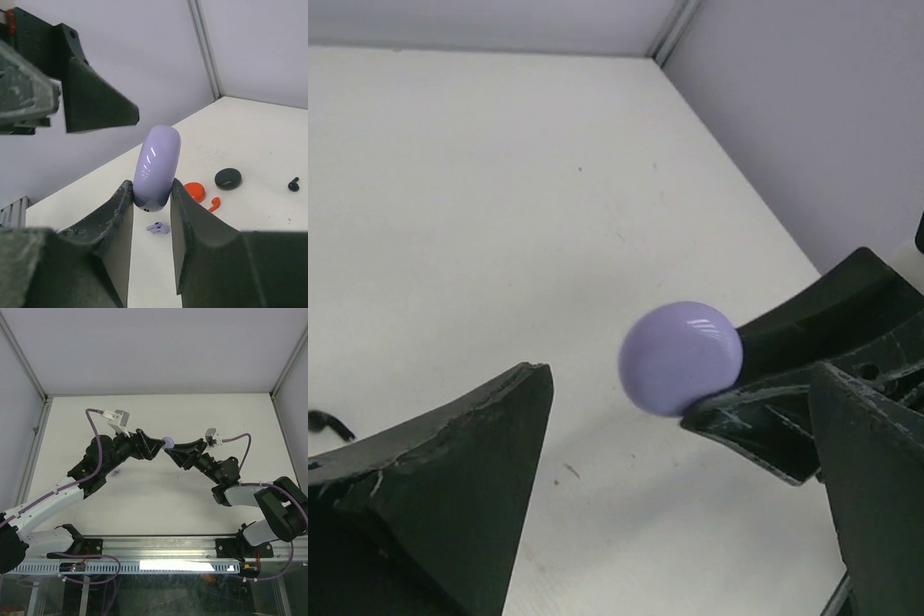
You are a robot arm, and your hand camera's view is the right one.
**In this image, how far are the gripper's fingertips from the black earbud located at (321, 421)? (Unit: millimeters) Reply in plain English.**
289 mm.

